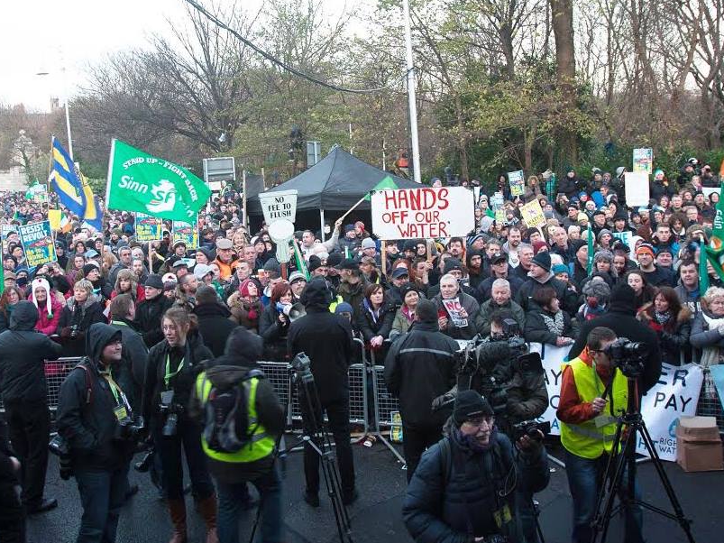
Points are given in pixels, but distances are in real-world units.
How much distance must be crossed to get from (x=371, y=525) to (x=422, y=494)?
8.64 feet

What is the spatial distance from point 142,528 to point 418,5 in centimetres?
2012

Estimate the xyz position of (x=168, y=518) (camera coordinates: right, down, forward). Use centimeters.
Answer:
(-169, 215, 671)

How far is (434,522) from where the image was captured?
3.86 meters

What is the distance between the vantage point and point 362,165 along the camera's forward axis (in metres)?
19.0

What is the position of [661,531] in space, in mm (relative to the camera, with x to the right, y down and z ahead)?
(2354, 2044, 5968)

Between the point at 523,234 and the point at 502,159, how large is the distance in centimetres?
1383

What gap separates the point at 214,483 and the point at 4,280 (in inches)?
224

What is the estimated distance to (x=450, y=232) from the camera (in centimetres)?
1013

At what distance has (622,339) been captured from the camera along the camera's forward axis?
486cm

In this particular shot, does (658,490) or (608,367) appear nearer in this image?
(608,367)

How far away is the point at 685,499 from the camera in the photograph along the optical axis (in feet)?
21.2

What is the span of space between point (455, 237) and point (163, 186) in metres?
4.63

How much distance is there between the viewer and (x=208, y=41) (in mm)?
43449

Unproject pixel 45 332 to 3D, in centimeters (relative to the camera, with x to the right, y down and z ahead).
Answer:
(-379, 73, 923)

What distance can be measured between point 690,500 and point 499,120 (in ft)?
58.8

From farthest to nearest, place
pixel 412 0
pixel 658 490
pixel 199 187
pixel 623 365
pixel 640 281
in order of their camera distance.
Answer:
pixel 412 0 → pixel 199 187 → pixel 640 281 → pixel 658 490 → pixel 623 365

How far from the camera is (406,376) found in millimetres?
5954

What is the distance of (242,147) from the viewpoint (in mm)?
34497

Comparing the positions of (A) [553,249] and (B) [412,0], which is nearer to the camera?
(A) [553,249]

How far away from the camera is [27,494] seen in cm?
691

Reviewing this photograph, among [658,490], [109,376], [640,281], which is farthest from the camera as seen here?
[640,281]

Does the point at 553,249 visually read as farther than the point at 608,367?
Yes
